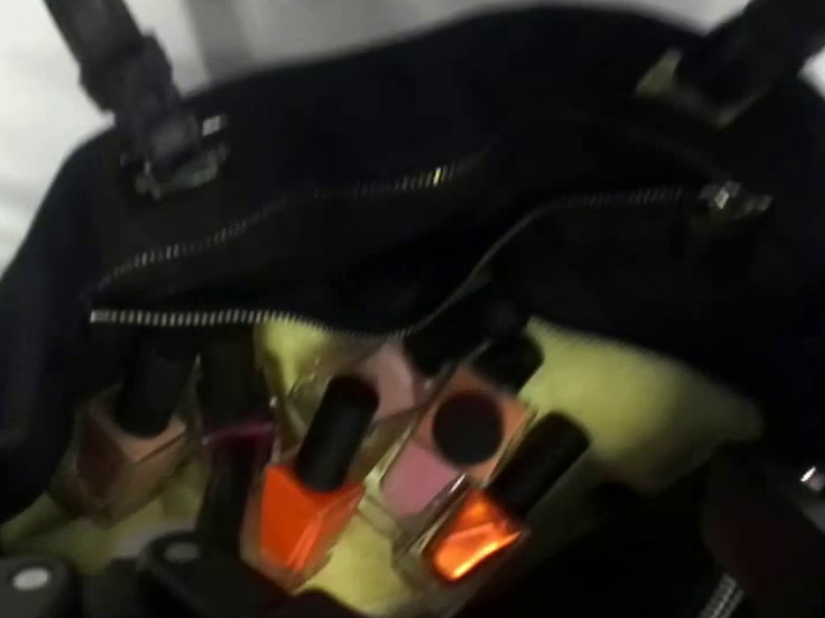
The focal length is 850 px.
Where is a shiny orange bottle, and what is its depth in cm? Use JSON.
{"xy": [305, 503], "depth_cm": 27.4}
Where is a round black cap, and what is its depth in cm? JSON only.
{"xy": [351, 399], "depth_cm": 26.4}
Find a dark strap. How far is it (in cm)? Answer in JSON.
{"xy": [766, 42], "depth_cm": 18.3}
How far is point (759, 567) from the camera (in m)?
0.143
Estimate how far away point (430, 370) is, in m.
0.267
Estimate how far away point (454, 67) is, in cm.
19.4
